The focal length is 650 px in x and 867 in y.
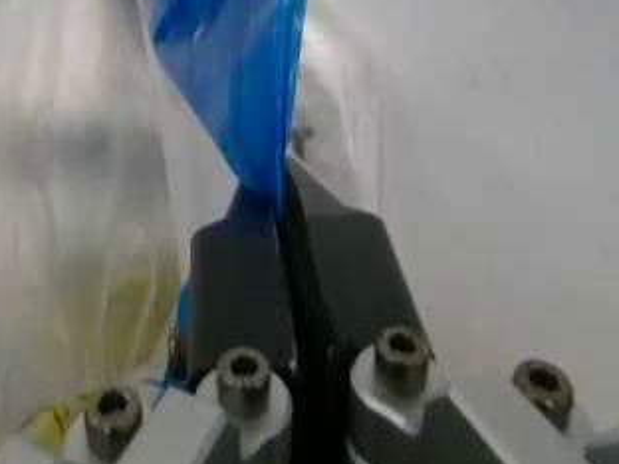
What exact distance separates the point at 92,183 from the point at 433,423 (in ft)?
1.312

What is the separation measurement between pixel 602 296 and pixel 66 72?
1.250 ft

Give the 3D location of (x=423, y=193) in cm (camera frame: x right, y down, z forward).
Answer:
(7.5, -2.0, 45.1)

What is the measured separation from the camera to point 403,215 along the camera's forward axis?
0.455 m

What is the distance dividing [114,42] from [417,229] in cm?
23.2

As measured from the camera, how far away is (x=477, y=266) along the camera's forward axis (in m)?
0.456

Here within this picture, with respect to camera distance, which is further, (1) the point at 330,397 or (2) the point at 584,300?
(2) the point at 584,300

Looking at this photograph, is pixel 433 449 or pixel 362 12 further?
pixel 362 12

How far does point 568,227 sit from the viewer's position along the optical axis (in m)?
0.446

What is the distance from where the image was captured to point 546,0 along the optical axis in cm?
42.4

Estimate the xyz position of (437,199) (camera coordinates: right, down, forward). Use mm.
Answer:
(84, -17, 451)

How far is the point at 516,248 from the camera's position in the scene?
1.481 ft

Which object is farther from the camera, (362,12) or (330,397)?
(362,12)

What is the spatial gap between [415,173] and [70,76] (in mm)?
248

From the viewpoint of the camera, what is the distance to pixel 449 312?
0.462m

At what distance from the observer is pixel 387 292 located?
111 mm

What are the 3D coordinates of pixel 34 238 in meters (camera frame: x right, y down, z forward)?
(-0.204, 0.004, 0.453)

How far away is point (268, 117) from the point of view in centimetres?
13.6

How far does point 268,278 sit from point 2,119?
41.5 centimetres

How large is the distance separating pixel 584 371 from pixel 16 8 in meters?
0.444

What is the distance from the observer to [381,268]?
11.6 centimetres
